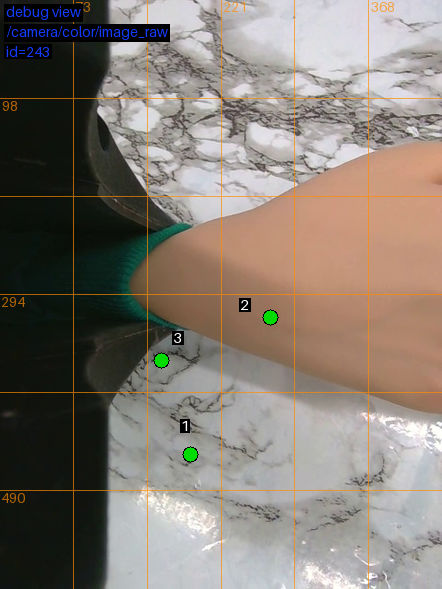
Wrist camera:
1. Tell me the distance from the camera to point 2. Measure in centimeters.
~11.0 cm.
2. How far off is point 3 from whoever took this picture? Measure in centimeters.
~19.3 cm.
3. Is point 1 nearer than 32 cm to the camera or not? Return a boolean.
True
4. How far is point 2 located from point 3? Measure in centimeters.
~9.9 cm.
